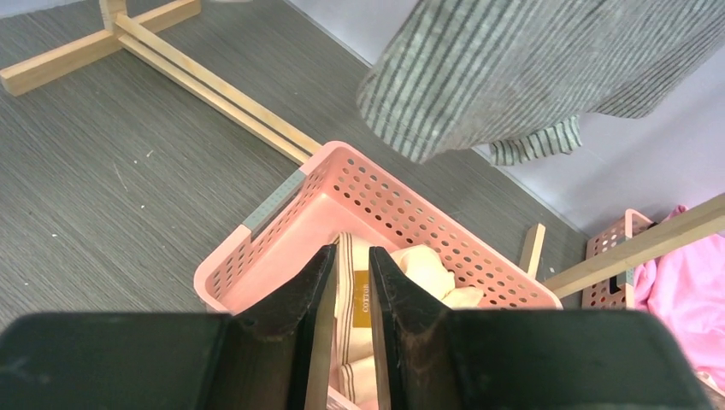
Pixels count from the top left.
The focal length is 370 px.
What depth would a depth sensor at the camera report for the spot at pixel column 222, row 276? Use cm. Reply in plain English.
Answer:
Around 30 cm.
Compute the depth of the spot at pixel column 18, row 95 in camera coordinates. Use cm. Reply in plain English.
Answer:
It's 38 cm away.
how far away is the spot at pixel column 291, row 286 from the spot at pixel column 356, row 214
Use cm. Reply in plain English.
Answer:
roughly 34 cm
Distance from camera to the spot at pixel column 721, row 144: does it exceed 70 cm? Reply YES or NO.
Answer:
NO
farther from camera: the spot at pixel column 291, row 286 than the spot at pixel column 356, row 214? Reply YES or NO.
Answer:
NO
